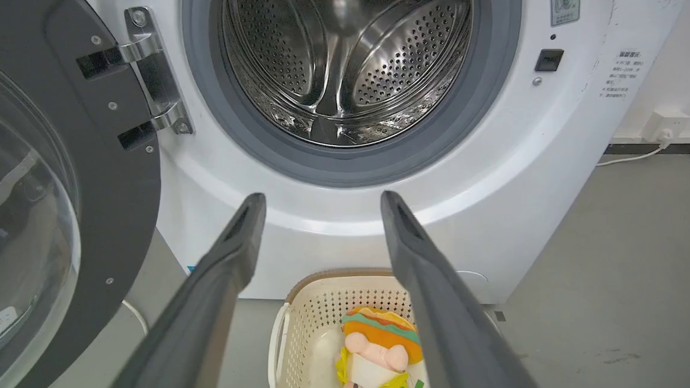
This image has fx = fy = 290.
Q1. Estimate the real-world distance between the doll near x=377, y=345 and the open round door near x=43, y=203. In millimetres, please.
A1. Roughly 460 mm.

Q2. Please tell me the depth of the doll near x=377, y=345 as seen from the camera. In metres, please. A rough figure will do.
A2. Its depth is about 0.47 m.

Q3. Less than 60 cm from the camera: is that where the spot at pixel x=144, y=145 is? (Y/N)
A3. Y

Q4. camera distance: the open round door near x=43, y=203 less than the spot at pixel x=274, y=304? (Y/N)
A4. Y

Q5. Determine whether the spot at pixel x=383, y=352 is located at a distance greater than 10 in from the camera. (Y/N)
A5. Y

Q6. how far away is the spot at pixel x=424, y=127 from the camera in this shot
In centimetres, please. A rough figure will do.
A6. Roughly 38 cm from the viewpoint.

